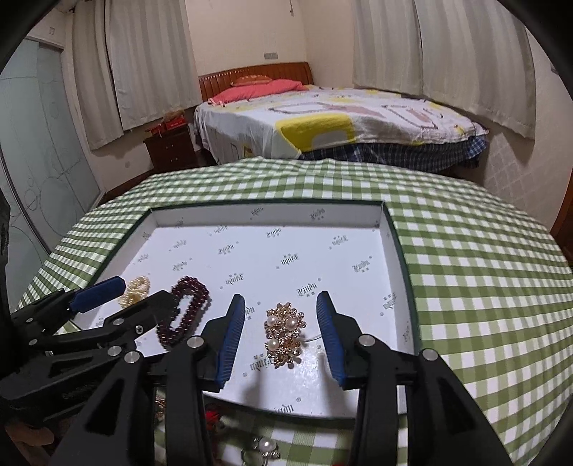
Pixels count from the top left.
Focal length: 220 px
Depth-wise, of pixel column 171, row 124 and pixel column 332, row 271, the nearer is pixel column 332, row 271.
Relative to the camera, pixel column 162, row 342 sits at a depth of 162 mm.
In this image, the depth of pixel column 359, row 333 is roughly 82 mm.
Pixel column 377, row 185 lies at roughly 302 mm from the camera.
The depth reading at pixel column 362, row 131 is 517 mm.
